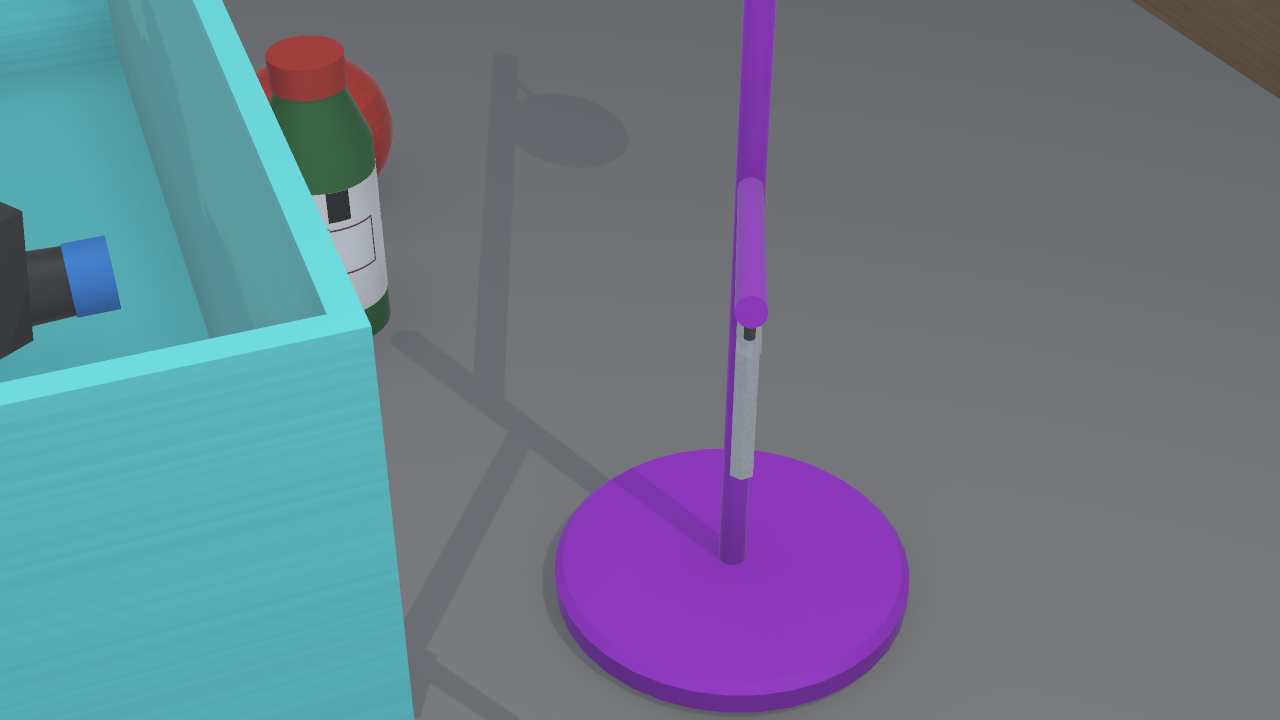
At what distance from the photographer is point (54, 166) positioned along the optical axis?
825mm

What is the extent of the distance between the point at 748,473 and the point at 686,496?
193 millimetres

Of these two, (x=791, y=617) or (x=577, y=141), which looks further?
(x=577, y=141)

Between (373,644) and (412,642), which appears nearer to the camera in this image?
(373,644)

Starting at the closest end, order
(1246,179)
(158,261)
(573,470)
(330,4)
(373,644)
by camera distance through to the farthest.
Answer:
(373,644)
(573,470)
(158,261)
(1246,179)
(330,4)

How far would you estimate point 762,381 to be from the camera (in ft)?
2.28

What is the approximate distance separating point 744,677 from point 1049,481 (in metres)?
0.17

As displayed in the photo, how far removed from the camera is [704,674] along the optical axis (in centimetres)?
54.8

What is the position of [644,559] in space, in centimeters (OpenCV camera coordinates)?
(0.2, 6.9, 59.1)

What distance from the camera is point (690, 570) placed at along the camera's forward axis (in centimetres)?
58.6

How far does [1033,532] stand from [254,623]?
33.4cm

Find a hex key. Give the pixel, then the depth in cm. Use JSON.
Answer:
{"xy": [745, 403], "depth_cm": 41.3}

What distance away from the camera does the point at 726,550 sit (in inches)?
23.04

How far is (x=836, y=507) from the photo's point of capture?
0.61 m

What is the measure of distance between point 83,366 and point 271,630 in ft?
0.27

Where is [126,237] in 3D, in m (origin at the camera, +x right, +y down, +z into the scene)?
(-0.232, -0.055, 0.774)

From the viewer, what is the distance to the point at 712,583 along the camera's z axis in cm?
58.1

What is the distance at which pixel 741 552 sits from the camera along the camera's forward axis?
586 millimetres
